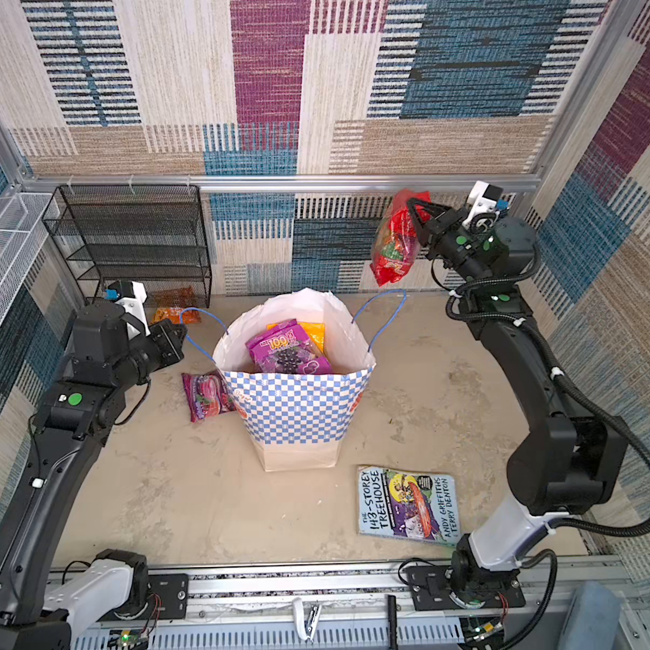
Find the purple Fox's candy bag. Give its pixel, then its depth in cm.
(207, 397), 98.0 cm
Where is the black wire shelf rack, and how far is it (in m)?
(154, 237), 1.117 m
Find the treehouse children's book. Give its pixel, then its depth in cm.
(393, 502), 83.0 cm
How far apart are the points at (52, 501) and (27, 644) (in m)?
0.120
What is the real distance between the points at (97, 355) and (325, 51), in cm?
70.2
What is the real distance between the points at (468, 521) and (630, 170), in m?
0.726
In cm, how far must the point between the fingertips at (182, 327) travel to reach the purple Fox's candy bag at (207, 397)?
31.0
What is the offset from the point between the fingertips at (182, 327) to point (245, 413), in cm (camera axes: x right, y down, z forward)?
10.5, 16.2, 7.3
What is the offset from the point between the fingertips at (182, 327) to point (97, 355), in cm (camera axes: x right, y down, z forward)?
-6.1, 3.8, -21.6
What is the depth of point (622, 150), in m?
0.763
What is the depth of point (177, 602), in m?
0.736
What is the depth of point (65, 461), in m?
0.441
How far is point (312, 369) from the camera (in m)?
0.848
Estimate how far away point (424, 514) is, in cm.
81.9
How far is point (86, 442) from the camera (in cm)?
45.8
